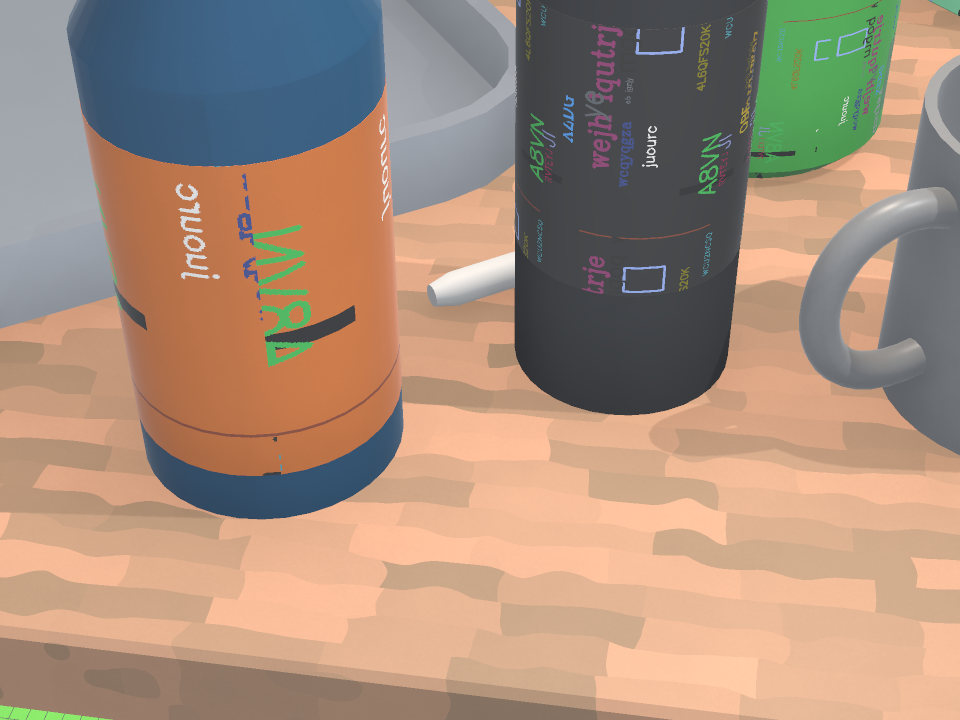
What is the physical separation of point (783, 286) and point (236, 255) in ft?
0.62

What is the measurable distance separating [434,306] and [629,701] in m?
0.15

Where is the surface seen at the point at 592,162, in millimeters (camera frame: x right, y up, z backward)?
(27, 47, -392)

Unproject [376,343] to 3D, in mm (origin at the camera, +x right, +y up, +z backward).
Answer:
(-25, 4, -397)

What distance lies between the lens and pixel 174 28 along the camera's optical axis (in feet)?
1.09

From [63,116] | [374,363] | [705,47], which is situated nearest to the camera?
[705,47]

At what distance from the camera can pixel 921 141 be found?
1.328ft

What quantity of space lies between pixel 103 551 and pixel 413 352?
106 millimetres

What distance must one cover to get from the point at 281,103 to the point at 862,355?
0.545 ft

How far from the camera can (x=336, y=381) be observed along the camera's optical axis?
1.283 ft

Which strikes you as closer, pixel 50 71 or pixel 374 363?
pixel 374 363

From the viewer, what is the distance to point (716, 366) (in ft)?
1.46

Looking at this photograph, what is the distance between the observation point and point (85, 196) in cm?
51.8

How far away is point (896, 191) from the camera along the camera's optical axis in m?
0.52

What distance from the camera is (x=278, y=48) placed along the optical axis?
0.34m

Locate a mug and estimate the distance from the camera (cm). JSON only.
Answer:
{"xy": [914, 284], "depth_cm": 41.7}

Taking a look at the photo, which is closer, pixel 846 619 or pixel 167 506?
pixel 846 619

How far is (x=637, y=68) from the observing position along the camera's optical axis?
37.3cm
